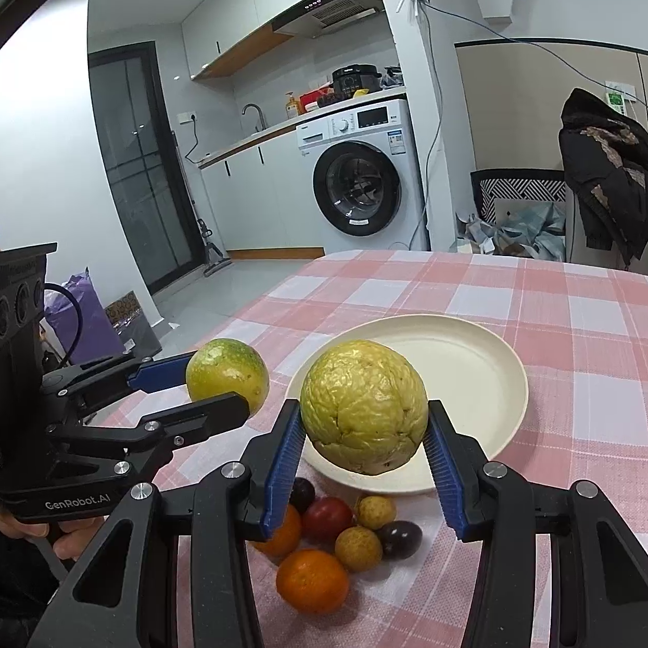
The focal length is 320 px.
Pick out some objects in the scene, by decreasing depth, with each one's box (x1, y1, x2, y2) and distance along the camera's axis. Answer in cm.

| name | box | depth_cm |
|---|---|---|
| white washing machine | [297, 99, 429, 253] | 147.3 |
| black rice cooker | [333, 65, 382, 98] | 136.2 |
| cream round plate | [286, 314, 528, 494] | 25.9 |
| black oval fruit | [289, 477, 315, 515] | 18.5 |
| small brown round fruit | [357, 495, 397, 530] | 16.3 |
| black oval fruit | [376, 520, 422, 560] | 14.8 |
| small brown round fruit | [335, 526, 383, 573] | 14.4 |

